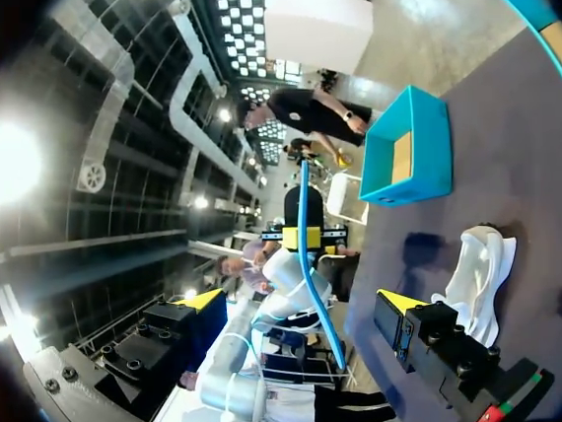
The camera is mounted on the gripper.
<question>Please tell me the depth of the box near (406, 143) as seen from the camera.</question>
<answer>65.8 cm</answer>
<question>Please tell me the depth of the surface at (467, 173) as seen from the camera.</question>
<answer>33.8 cm</answer>
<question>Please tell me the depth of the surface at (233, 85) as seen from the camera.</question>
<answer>687.4 cm</answer>
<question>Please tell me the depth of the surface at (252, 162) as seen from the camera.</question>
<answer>713.8 cm</answer>
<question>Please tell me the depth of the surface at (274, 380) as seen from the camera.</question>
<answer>210.2 cm</answer>
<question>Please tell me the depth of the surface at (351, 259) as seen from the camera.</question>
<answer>164.7 cm</answer>
